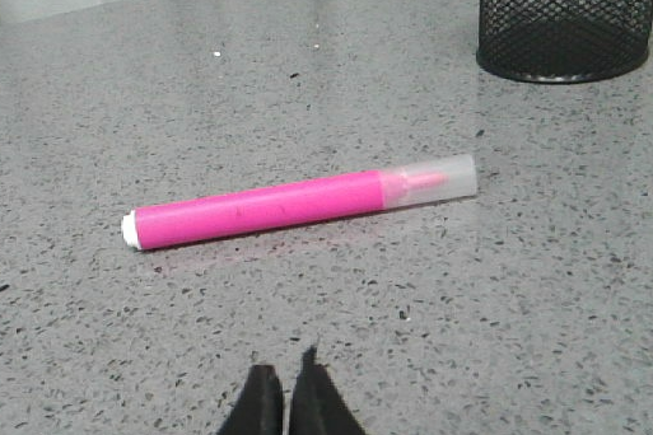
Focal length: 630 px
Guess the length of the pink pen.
Somewhere around 13.2 cm.
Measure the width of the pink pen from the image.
Around 1.5 cm across.
